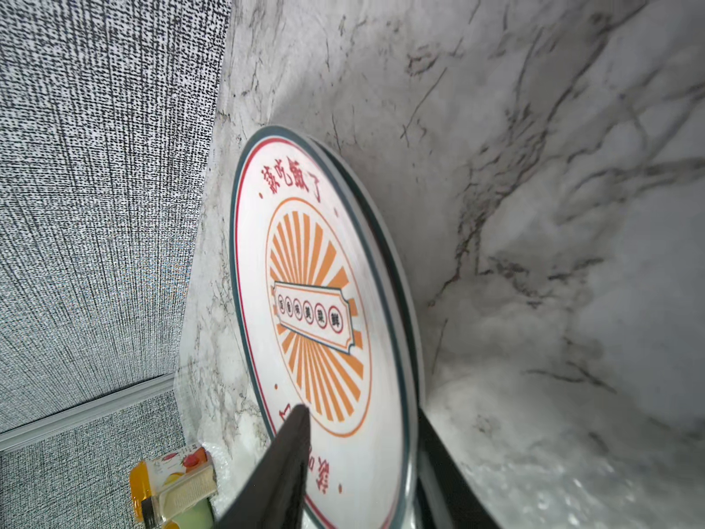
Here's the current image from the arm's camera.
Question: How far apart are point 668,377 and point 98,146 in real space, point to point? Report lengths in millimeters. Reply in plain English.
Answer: About 409 millimetres.

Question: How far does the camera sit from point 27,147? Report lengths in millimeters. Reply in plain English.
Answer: About 267 millimetres from the camera.

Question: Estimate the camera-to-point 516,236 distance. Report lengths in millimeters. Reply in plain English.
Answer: 81 millimetres, roughly.

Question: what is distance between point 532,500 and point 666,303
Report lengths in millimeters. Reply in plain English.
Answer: My estimate is 66 millimetres.

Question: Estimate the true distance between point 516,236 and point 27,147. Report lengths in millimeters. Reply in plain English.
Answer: 394 millimetres or so.

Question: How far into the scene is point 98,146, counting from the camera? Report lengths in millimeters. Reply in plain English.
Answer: It's 290 millimetres away.

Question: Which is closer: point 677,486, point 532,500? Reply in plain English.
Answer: Point 677,486 is the nearer one.

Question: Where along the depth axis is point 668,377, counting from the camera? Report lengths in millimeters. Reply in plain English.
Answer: 62 millimetres or so.

